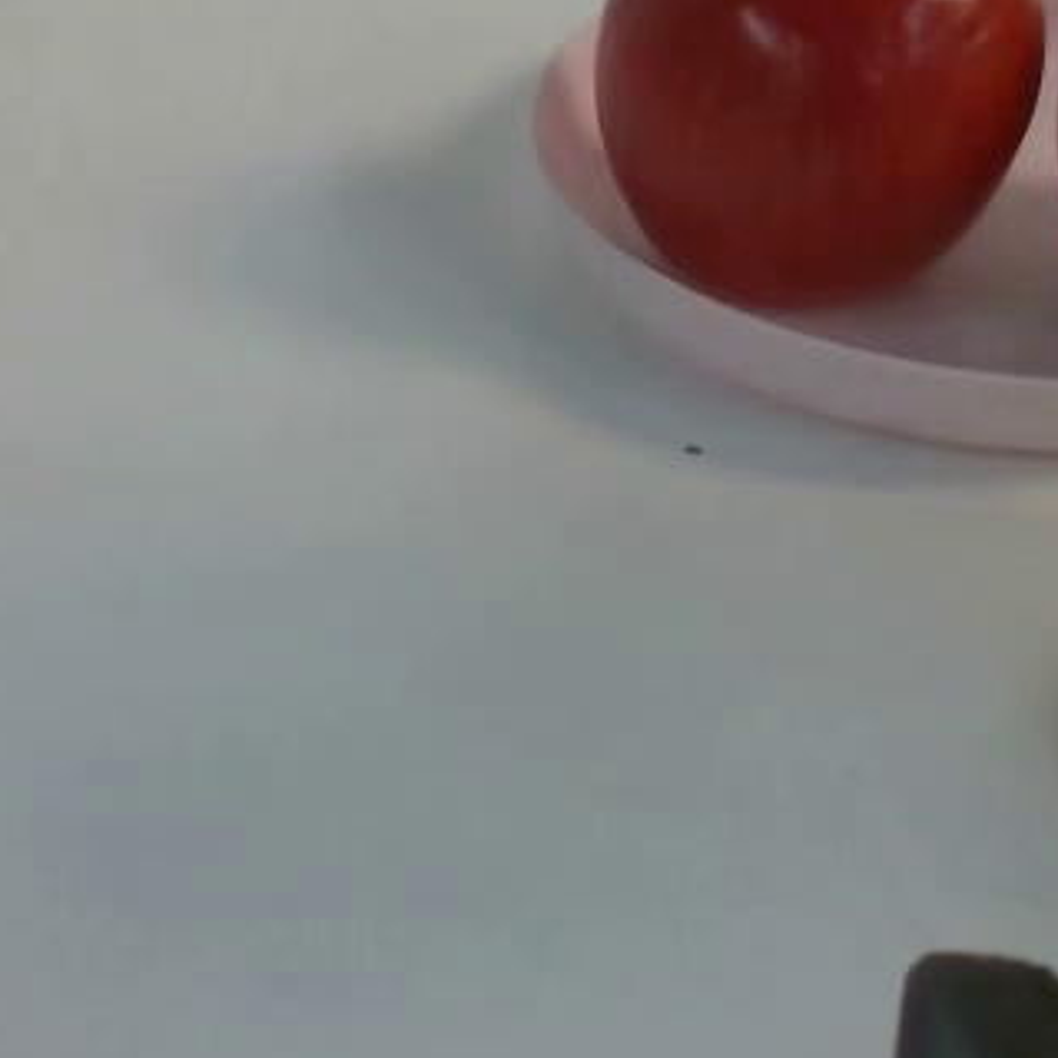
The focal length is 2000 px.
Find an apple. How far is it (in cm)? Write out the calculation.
Position in the image: (817, 64)
Edge pixels: (598, 82), (1039, 82)
Size in pixels = 1039 - 598 = 441 px
Real size ≈ 7.7 cm
Depth = focal length × real size / size in pixels = 2000 × 7.7 / 441 = 34.9 cm
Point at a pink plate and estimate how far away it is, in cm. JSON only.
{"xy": [1016, 346], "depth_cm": 37.7}
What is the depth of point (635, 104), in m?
0.36
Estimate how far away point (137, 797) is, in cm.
30.1
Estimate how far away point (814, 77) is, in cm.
34.1
